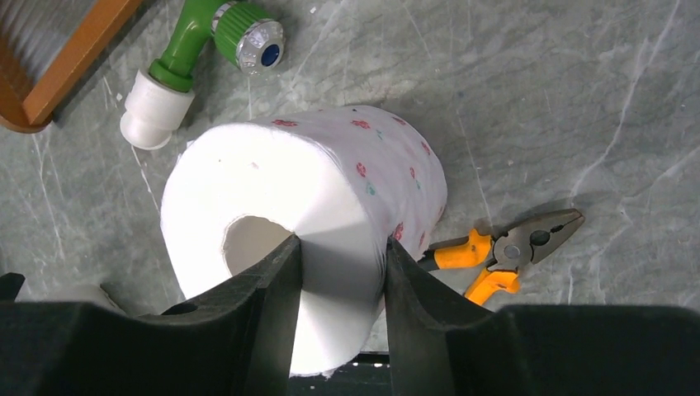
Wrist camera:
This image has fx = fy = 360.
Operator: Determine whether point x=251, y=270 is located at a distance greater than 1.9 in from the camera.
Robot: yep
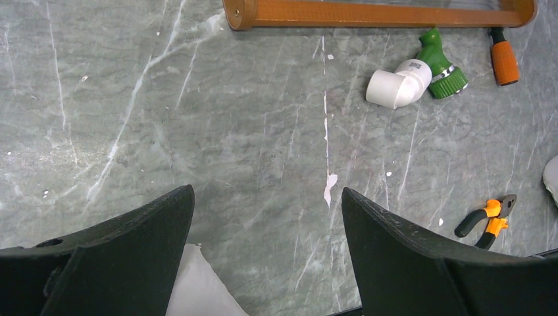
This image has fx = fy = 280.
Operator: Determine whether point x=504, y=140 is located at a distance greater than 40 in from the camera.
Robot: nope
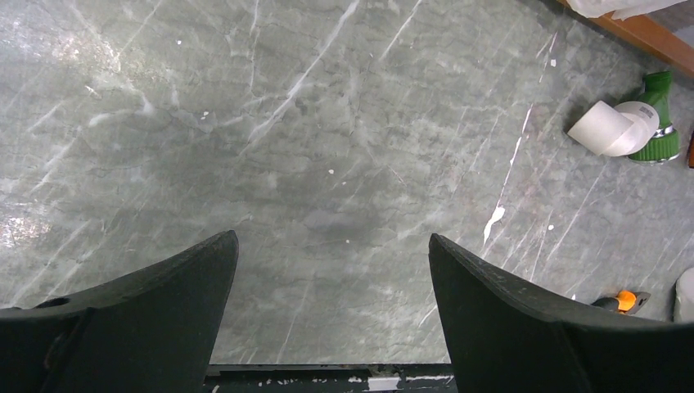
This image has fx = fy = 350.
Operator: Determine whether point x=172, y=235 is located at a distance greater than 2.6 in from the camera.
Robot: yep
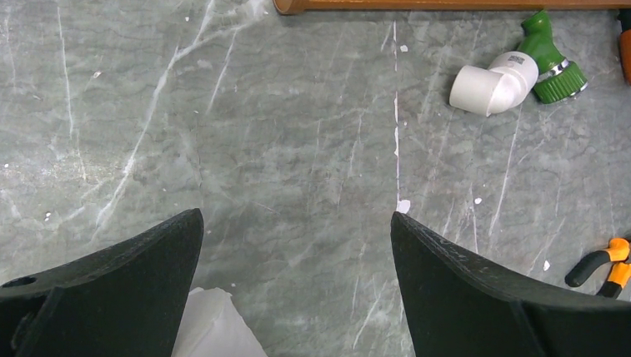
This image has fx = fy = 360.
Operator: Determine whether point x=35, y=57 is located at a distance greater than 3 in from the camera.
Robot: yep
